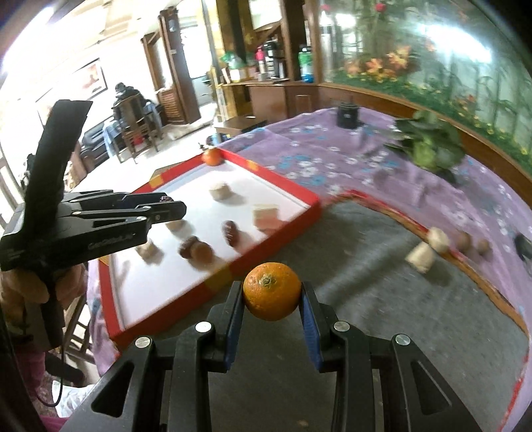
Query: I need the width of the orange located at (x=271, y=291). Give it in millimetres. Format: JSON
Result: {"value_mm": 32}
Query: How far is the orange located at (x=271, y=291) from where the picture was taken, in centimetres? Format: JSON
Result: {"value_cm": 10.3}
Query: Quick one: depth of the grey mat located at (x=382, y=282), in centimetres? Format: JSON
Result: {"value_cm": 17.5}
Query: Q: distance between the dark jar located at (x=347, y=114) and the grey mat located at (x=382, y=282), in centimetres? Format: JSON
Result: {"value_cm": 42.6}
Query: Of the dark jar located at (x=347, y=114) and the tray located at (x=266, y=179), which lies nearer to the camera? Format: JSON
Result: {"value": "tray"}
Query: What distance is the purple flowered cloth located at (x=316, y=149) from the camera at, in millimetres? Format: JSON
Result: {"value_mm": 368}
